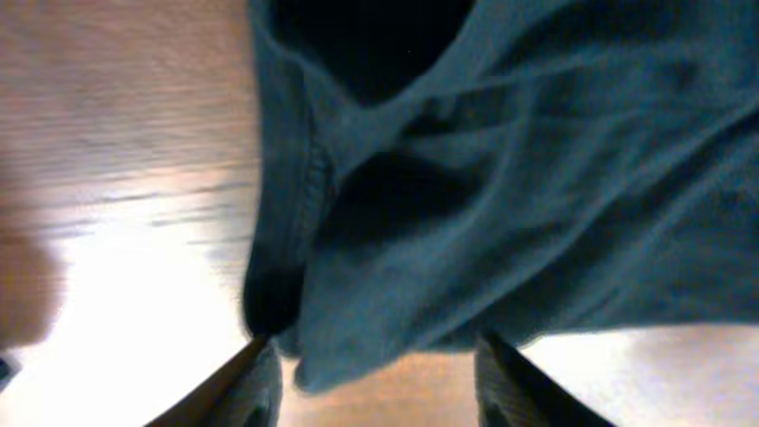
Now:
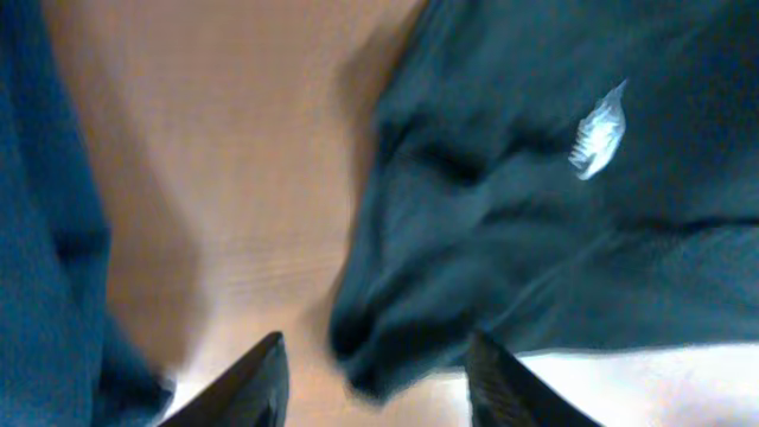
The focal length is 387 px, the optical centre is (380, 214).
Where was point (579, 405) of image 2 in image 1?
[642, 421]
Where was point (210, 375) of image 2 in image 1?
[78, 346]
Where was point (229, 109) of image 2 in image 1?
out of view
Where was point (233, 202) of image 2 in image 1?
[19, 70]
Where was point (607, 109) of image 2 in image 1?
out of view
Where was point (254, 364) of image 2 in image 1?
on the gripper
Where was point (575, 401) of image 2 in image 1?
[637, 417]
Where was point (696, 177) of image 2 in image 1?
out of view
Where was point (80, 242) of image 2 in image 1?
out of view
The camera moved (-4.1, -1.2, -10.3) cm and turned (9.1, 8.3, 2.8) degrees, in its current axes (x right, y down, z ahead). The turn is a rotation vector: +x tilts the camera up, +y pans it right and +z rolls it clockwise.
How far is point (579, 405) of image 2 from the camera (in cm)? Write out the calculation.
In image 1: (642, 421)
Lens distortion: small
Corrected for the turn = (642, 421) rotated by (-9.1, -8.3, -2.8) degrees = (598, 472)
Shift in y = 472 - 405 = 67 px
Pixels from centre = 472 - 214 = 258 px
Depth = (focal length · move down - pixels from centre · move ahead) / shift = (387 · (-1.2) - 258 · (-10.3)) / 67 = (-464.4 - (-2657.4)) / 67 = 2193 / 67 = 32.7 cm
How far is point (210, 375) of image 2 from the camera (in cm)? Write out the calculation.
In image 1: (78, 346)
Lens distortion: small
Corrected for the turn = (78, 346) rotated by (-9.1, -8.3, -2.8) degrees = (-46, 466)
Shift in x = -46 - 210 = -256 px
Pixels from centre = -46 - 380 = -426 px
Depth = (focal length · move right - pixels from centre · move ahead) / shift = (387 · (-4.1) - (-426) · (-10.3)) / (-256) = (-1586.7 - 4387.8) / (-256) = -5974.5 / (-256) = 23.3 cm
